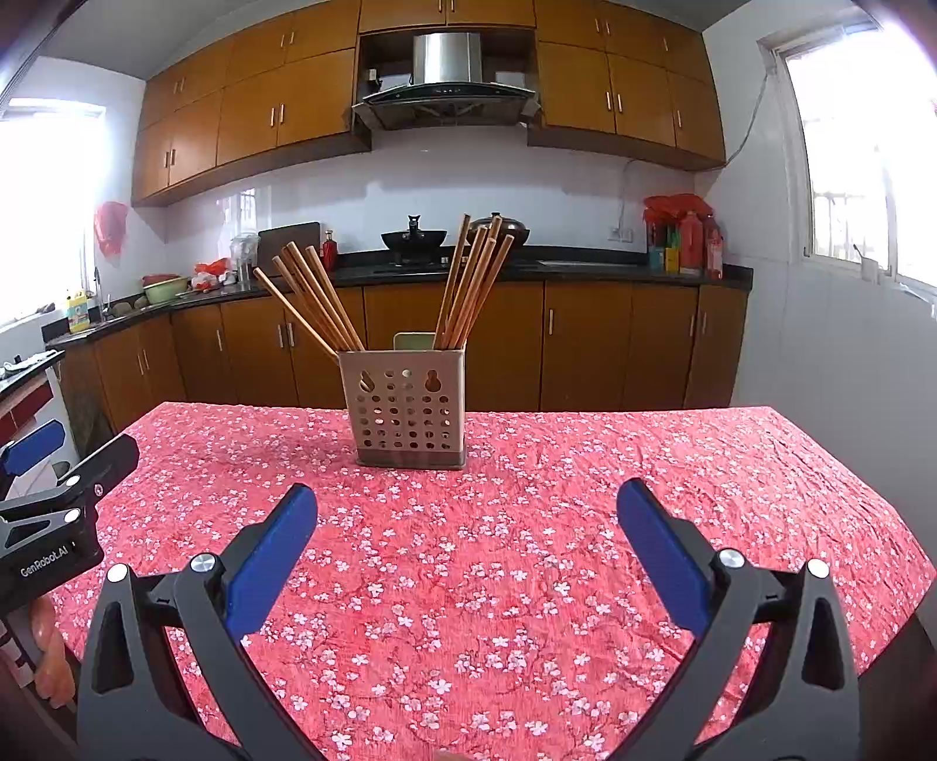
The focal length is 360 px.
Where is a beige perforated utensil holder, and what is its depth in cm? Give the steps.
Pixel: (404, 397)
Endpoints: (348, 409), (464, 408)
Span in the image = √((464 - 348)² + (409 - 408)²) = 116 px
Physical span ≈ 12.7 cm
Depth = focal length · physical span / span in the image = 360 · 12.7 / 116 = 39.4 cm
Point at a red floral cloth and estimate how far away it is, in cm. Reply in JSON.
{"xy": [479, 611], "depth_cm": 22.5}
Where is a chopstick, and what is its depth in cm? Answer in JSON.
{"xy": [457, 257], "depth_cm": 30.9}
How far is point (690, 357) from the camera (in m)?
1.56
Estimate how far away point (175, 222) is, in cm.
173.8
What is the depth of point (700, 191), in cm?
169.7
